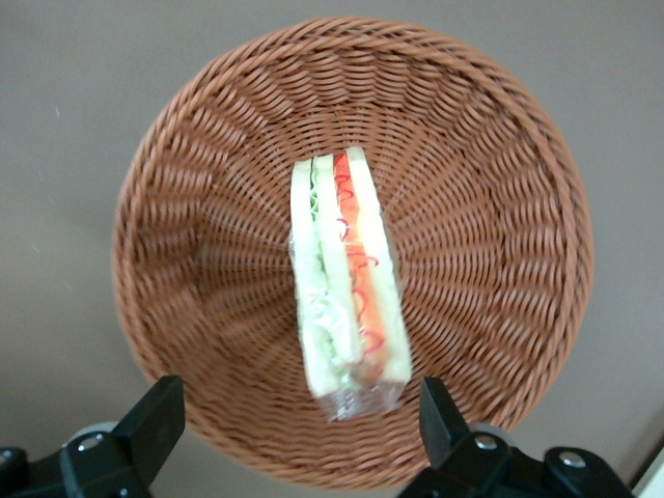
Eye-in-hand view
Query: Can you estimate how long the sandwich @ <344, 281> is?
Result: It's 14.9 cm long.
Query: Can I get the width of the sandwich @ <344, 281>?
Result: The sandwich @ <344, 281>: about 5.1 cm.
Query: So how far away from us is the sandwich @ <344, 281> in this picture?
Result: Roughly 19.7 cm.
